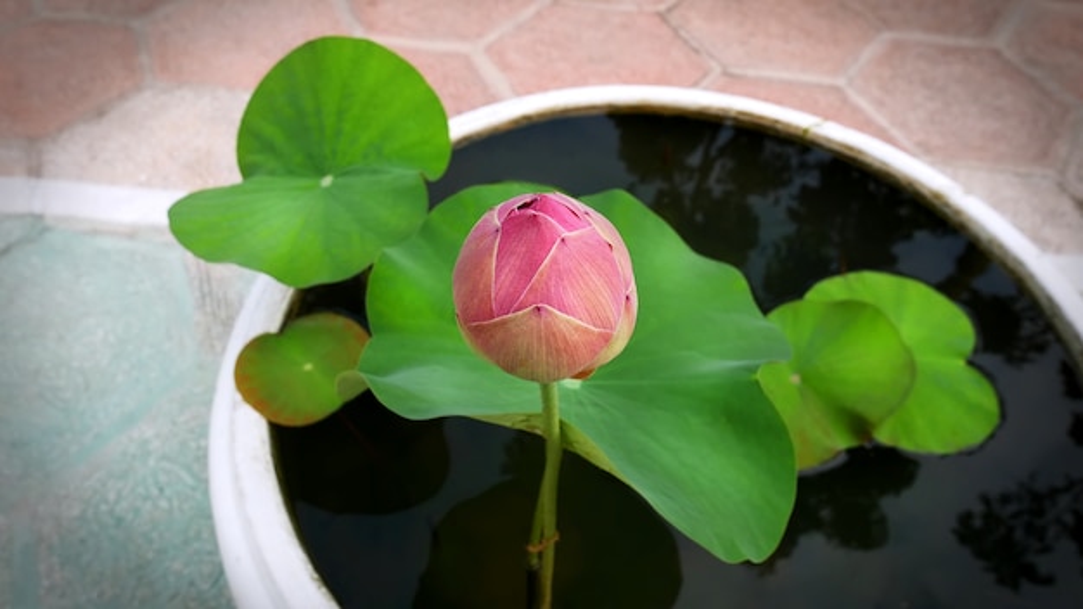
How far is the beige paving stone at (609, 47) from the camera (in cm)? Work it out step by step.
Endpoints: (488, 53), (685, 43)
Physical size ≈ 29.3 cm
Apparent size = sqrt((685 - 488)^2 + (53 - 43)^2) = 197 px
Focal length ≈ 960 px
Depth = focal length * physical size / apparent size = 960 * 29.3 / 197 = 142.8 cm
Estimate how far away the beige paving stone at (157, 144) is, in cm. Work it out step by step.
Endpoints: (39, 148), (238, 167)
Physical size ≈ 26.3 cm
Apparent size = sqrt((238 - 39)^2 + (167 - 148)^2) = 200 px
Depth = focal length * physical size / apparent size = 960 * 26.3 / 200 = 126.2 cm
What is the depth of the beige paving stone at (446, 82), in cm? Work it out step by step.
Endpoints: (392, 48), (495, 100)
Physical size ≈ 16.6 cm
Apparent size = sqrt((495 - 392)^2 + (100 - 48)^2) = 115 px
Depth = focal length * physical size / apparent size = 960 * 16.6 / 115 = 138.6 cm
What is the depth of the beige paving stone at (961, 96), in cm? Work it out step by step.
Endpoints: (854, 86), (1071, 108)
Physical size ≈ 31.7 cm
Apparent size = sqrt((1071 - 854)^2 + (108 - 86)^2) = 218 px
Depth = focal length * physical size / apparent size = 960 * 31.7 / 218 = 139.6 cm
